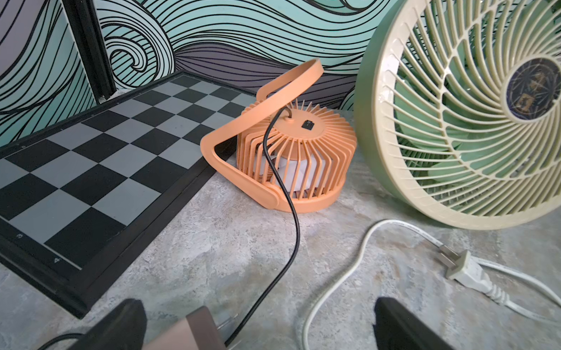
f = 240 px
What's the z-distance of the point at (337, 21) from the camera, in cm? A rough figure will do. 39 centimetres
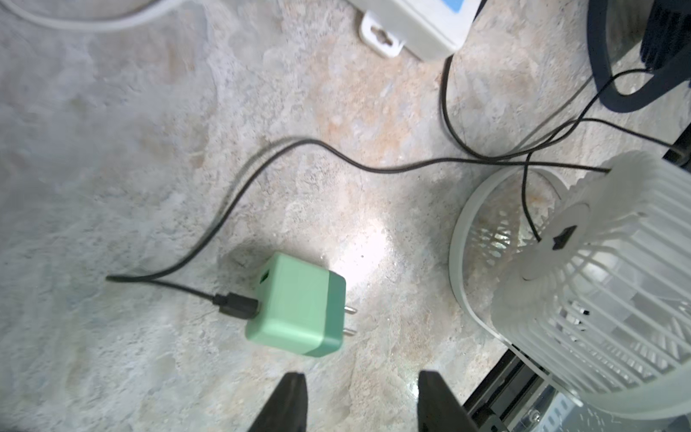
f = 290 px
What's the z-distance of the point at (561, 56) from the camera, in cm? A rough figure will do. 22 centimetres
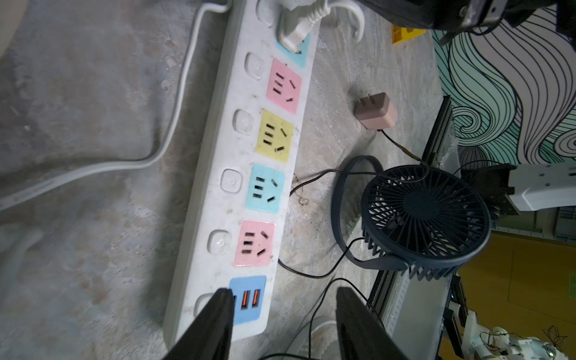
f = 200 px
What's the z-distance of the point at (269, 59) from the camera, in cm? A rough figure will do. 16 centimetres
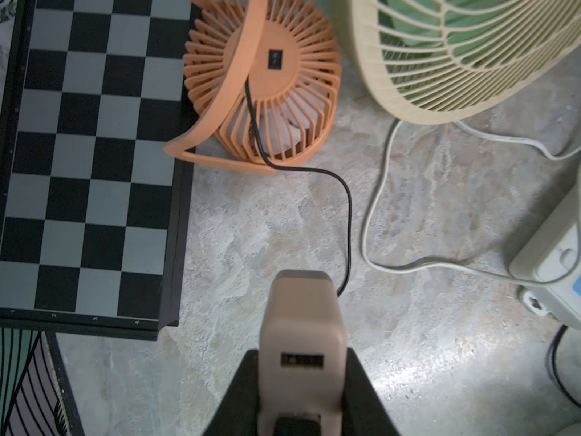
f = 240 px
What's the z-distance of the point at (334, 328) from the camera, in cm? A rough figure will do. 6 centimetres
